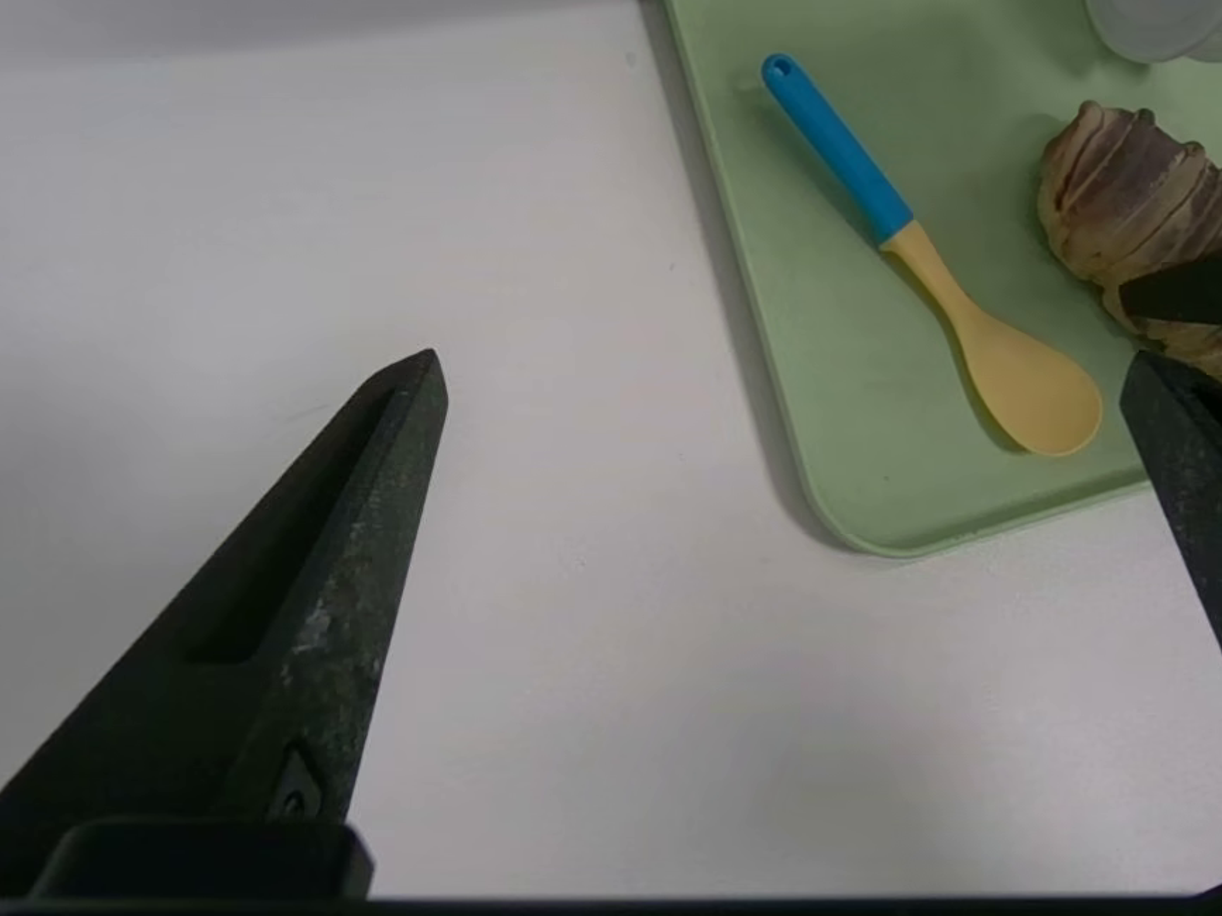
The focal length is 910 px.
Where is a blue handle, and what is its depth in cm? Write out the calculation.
Position in the image: (788, 82)
Endpoints: (774, 55), (897, 232)
Apparent span = √((897 - 774)² + (232 - 55)²) = 216 px
Actual span ≈ 7.9 cm
Depth = focal length × actual span / apparent span = 910 × 7.9 / 216 = 33.3 cm
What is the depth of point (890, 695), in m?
0.31
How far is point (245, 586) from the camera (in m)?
0.08
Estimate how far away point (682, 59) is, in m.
0.34
